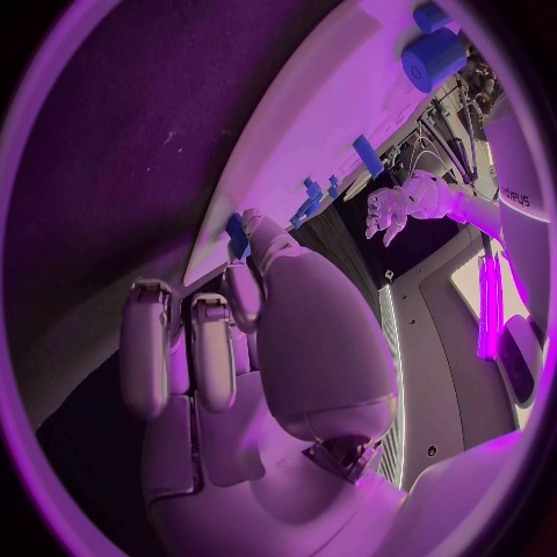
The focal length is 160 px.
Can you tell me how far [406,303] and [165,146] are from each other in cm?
288.0

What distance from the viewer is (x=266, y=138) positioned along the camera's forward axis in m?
0.062

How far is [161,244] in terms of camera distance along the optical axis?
8.7 cm

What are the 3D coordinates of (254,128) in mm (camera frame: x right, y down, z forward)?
(-9, -56, 60)

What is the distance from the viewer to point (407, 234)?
7.189ft

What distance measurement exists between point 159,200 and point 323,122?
90mm

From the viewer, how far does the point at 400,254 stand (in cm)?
238.7

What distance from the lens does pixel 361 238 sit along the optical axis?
256.4 centimetres

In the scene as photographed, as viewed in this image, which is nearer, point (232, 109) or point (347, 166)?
point (232, 109)

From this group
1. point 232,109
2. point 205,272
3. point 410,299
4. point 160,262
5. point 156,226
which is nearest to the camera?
point 232,109

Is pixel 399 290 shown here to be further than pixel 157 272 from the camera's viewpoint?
Yes

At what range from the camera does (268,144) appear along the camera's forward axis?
0.211 feet

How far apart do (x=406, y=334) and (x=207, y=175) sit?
2447mm

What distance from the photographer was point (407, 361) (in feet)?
4.417

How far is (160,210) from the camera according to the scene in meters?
0.067

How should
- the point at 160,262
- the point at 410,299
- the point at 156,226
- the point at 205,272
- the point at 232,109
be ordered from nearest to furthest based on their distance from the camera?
the point at 232,109 → the point at 156,226 → the point at 160,262 → the point at 205,272 → the point at 410,299

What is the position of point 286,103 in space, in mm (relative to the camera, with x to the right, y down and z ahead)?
(5, -59, 50)

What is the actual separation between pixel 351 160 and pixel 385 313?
2596mm

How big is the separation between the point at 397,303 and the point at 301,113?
2.924m

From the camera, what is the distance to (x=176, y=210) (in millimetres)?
76

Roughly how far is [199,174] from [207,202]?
0.023m

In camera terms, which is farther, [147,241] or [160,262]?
[160,262]

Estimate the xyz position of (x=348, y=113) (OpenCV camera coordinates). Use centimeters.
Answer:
(4.6, -8.2, 6.9)
